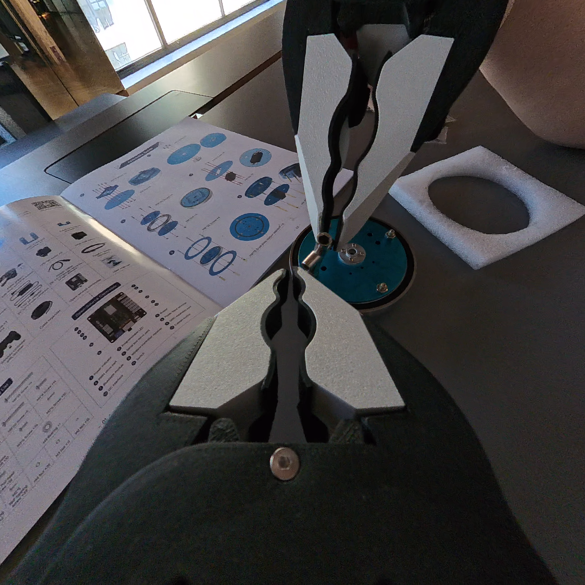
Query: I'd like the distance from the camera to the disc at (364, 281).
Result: 17.6cm.
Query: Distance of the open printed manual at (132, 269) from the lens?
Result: 21.9cm.
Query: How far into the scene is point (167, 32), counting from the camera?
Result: 303.8cm.
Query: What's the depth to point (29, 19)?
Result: 193.3cm.
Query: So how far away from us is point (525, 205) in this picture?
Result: 23.4cm.
